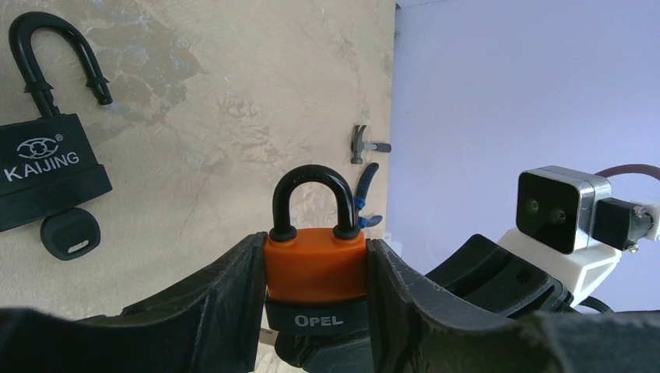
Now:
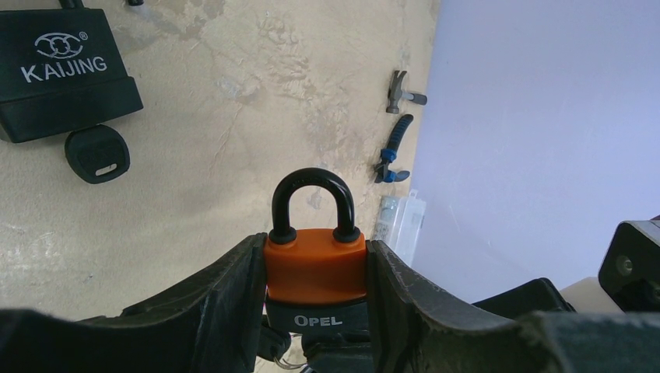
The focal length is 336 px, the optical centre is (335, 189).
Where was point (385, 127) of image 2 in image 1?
[352, 177]
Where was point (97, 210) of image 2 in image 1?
[70, 284]
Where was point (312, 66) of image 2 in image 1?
[272, 132]
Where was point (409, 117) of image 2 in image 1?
[375, 165]
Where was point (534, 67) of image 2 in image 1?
[483, 111]
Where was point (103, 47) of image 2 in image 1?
[76, 143]
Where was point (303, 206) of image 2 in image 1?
hidden
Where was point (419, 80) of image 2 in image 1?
[382, 130]
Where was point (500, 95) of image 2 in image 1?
[457, 138]
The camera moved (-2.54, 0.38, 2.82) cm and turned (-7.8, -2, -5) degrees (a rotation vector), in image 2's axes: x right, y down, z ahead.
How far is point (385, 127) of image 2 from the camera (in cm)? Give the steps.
Match in image 1: (352, 177)
Lens distortion: small
Without the rotation = (352, 177) rotated by (7.8, 2, 5) degrees = (367, 133)
Shift in x = 367 - 385 = -18 px
Pixels from centre = 367 - 335 = 32 px
Depth = (focal length * move right - pixels from centre * move ahead) / shift = (336 * (-2.54) - 32 * 2.82) / (-18) = (-853.44 - 90.24) / (-18) = -943.68 / (-18) = 52.4 cm
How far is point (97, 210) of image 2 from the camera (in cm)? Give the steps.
Match in image 1: (70, 284)
Lens distortion: small
Without the rotation = (70, 284) rotated by (7.8, 2, 5) degrees = (89, 213)
Shift in x = 89 - 97 = -8 px, too small to triangulate
Depth by eye: about 19.0 cm
